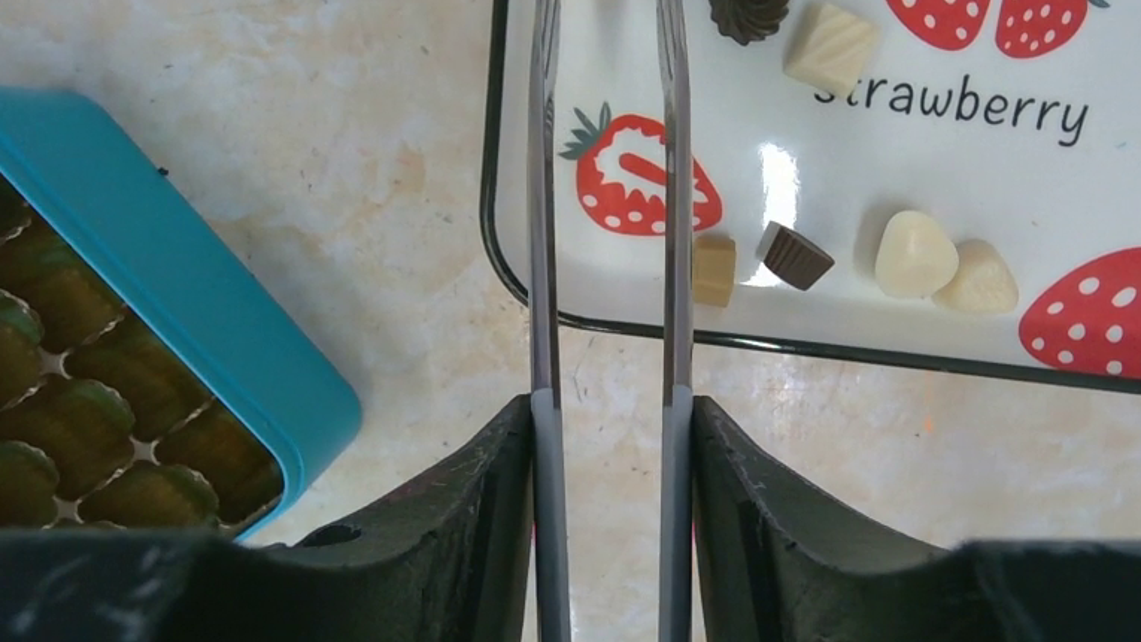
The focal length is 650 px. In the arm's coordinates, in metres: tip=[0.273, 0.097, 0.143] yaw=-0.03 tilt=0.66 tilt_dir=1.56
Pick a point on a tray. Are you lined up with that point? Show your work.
Tray: at (1091, 182)
Where the gripper would land if it went straight down: (626, 306)
Gap right in the image ≈ 0.188 m
Gap up in the image ≈ 0.052 m
Image right, in the arm's axes = (cos(yaw), sin(yaw)) = (cos(-0.03), sin(-0.03)) = (1.000, -0.030)
Image up, in the arm's axes = (-sin(yaw), cos(yaw)) = (0.030, 1.000)
Move = gap right · image right + gap up · image up = 0.188 · (1.000, -0.030) + 0.052 · (0.030, 1.000) = (0.190, 0.046) m
Target = tip + move = (0.273, 0.097) + (0.190, 0.046) = (0.463, 0.143) m
Distance to move = √(0.190² + 0.046²) = 0.195 m
Lined up (within 0.02 m)? 0.195 ≥ 0.02, so no
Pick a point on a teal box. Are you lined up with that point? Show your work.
Teal box: at (85, 178)
Where the gripper would land if it went straight down: (626, 306)
Gap right in the image ≈ -0.190 m
Gap up in the image ≈ 0.052 m
Image right, in the arm's axes = (cos(yaw), sin(yaw)) = (cos(-0.03), sin(-0.03)) = (1.000, -0.030)
Image up, in the arm's axes = (-sin(yaw), cos(yaw)) = (0.030, 1.000)
Move = gap right · image right + gap up · image up = -0.190 · (1.000, -0.030) + 0.052 · (0.030, 1.000) = (-0.188, 0.058) m
Target = tip + move = (0.273, 0.097) + (-0.188, 0.058) = (0.085, 0.155) m
Distance to move = √((-0.188)² + 0.058²) = 0.197 m
Lined up (within 0.02 m)? 0.197 ≥ 0.02, so no
